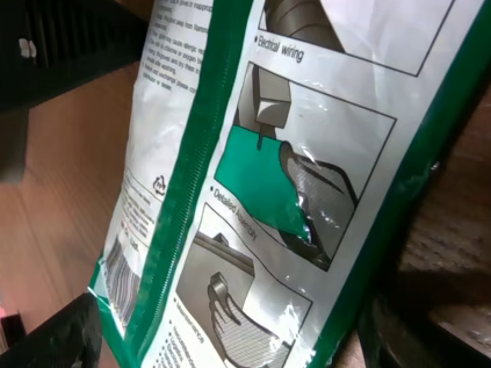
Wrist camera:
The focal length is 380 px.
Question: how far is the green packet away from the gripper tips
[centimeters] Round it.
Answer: 7 centimeters

